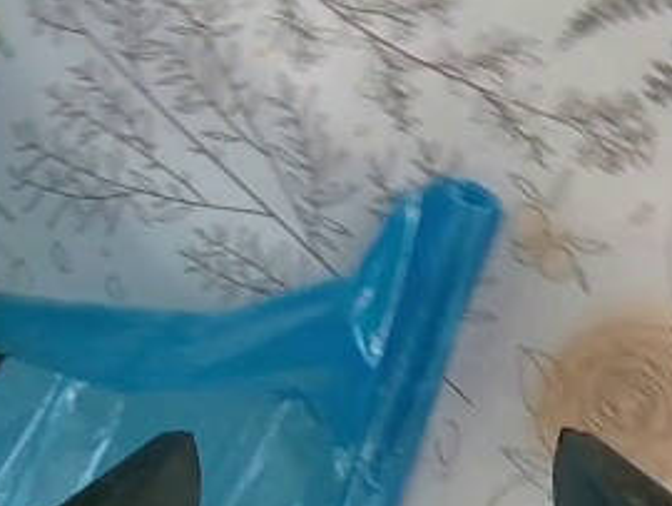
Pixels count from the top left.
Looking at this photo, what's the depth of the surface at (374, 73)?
The depth of the surface at (374, 73) is 22.6 centimetres.
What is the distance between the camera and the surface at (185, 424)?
The estimated depth of the surface at (185, 424) from the camera is 23.4 centimetres.
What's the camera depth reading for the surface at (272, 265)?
The image puts the surface at (272, 265) at a depth of 23.5 centimetres.
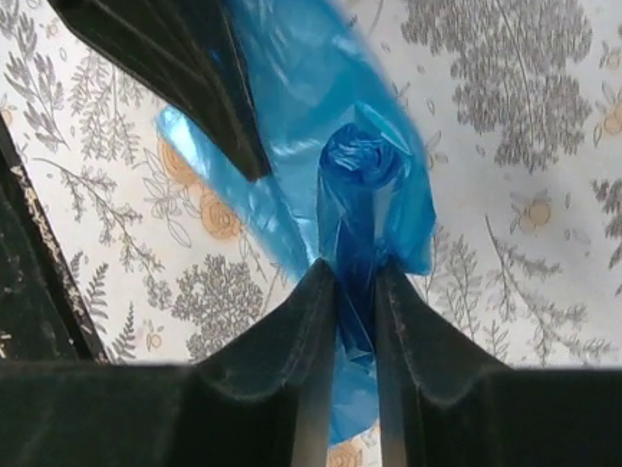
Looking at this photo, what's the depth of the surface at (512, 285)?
The depth of the surface at (512, 285) is 27.1 centimetres.
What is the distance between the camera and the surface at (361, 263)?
The estimated depth of the surface at (361, 263) from the camera is 13.8 centimetres.
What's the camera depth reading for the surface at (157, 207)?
The image puts the surface at (157, 207) at a depth of 34.0 centimetres.
